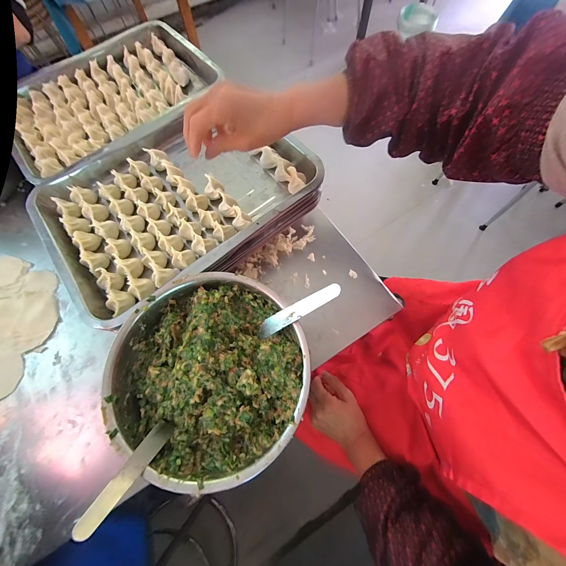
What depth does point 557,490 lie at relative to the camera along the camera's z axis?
5.86 inches

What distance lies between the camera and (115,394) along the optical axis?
0.965 ft

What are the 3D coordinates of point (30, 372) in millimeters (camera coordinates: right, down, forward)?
(-372, 132, 380)

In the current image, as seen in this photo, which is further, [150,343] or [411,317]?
[411,317]

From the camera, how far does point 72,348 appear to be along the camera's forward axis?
394 millimetres

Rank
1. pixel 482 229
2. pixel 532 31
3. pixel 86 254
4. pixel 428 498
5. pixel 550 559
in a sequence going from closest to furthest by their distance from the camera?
pixel 550 559 → pixel 532 31 → pixel 428 498 → pixel 86 254 → pixel 482 229

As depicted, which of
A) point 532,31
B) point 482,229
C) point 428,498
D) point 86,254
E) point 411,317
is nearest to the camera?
point 532,31

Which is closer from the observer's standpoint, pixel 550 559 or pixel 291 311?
pixel 550 559

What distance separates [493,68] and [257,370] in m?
0.379

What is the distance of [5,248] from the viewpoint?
0.457m

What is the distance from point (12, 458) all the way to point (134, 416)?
0.209 metres

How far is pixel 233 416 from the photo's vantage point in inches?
11.67

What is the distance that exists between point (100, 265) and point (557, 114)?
518mm

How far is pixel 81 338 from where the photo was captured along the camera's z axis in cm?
40.0

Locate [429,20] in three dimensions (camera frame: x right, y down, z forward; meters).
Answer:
(0.803, -1.438, 1.408)

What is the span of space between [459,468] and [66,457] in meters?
0.464

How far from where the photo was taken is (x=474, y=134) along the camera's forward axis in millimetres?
252

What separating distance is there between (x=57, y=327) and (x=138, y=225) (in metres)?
0.206

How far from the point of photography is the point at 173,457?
0.277 m

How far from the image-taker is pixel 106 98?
51.0cm

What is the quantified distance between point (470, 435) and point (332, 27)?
230.9 cm

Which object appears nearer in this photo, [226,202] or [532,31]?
[532,31]

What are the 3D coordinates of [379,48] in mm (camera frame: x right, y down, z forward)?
(101, -247, 271)
